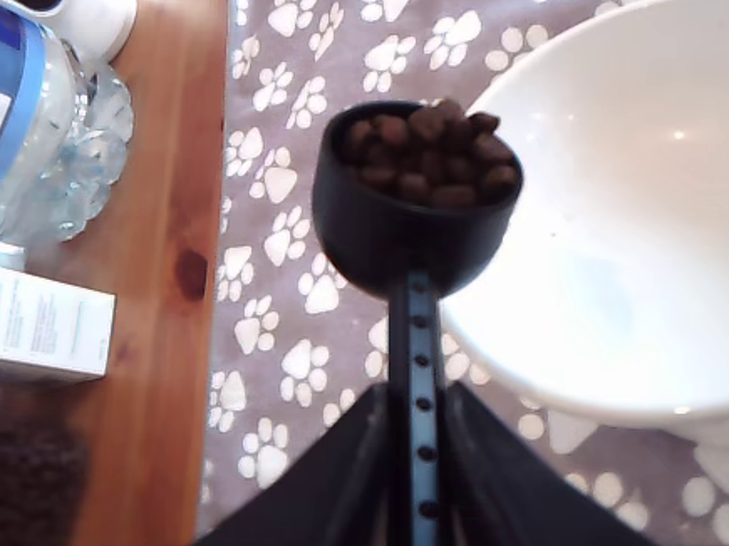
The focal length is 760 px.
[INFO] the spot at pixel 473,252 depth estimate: 154 mm
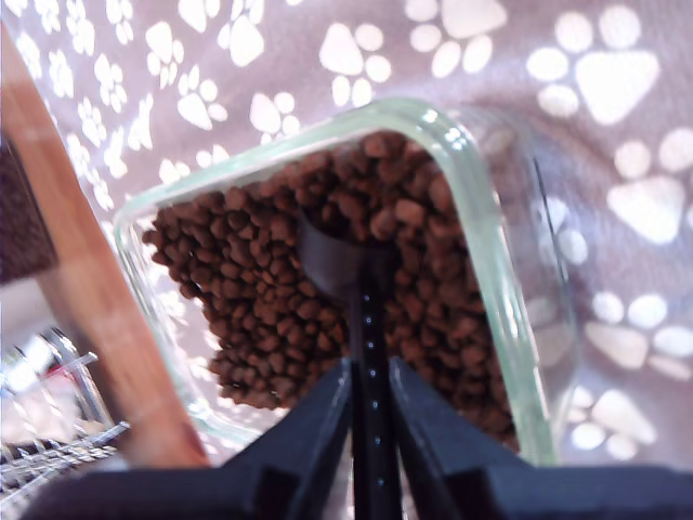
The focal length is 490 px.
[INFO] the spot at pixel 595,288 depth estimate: 159 mm
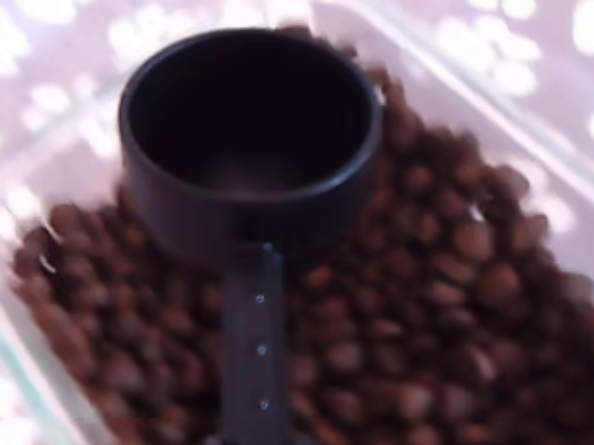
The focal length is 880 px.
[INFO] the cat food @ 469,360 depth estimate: 190 mm
